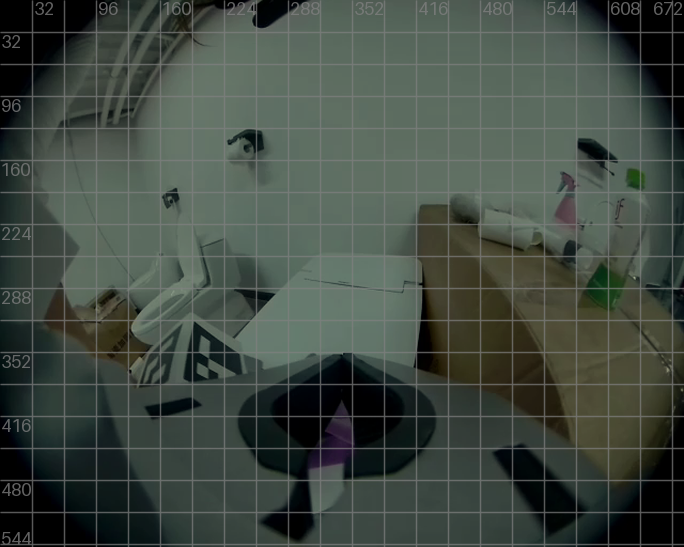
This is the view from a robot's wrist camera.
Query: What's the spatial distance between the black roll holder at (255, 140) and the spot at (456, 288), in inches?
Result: The distance is about 38.9 in.
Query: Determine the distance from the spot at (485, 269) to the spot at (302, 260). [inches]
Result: Somewhere around 34.5 in.
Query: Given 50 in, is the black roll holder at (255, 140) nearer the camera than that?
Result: yes
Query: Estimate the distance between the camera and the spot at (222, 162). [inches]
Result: Its depth is about 28.7 in.
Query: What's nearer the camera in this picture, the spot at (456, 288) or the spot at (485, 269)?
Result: the spot at (485, 269)
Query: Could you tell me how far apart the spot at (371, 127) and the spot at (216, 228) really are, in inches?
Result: They're about 47.5 in apart.
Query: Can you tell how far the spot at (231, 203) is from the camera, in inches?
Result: Around 34.0 in.
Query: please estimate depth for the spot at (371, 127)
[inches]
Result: 19.4 in or so.
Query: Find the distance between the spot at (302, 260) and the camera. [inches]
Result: Its depth is about 36.5 in.
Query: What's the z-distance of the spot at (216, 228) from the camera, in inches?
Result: The spot at (216, 228) sits about 40.1 in away.
